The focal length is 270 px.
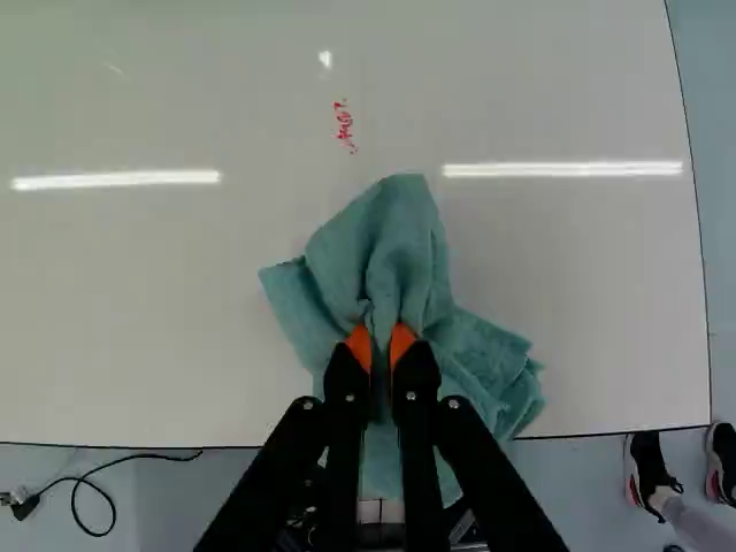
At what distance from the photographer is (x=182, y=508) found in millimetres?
981

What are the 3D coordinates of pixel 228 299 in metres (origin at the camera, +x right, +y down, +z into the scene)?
(-0.114, 0.010, 0.208)

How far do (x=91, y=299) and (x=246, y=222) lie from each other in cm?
13.0

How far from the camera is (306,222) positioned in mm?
212

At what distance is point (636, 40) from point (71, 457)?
5.883 feet

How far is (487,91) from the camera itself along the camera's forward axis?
0.708ft

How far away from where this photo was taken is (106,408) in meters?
0.203

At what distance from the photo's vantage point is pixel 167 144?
0.211 metres

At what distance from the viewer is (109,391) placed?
0.202 meters

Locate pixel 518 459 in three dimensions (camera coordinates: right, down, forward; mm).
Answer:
(494, 615, 965)

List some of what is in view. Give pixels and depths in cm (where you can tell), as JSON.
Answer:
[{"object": "white table", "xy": [575, 276], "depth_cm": 20.9}, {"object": "green towel", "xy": [397, 246]}]

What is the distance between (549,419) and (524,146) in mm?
210

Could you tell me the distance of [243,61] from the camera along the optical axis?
21.7cm

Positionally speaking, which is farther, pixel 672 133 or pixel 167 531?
pixel 167 531

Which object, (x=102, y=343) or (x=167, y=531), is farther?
(x=167, y=531)

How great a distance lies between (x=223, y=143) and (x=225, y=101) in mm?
34

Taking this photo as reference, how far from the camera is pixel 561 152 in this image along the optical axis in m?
0.213
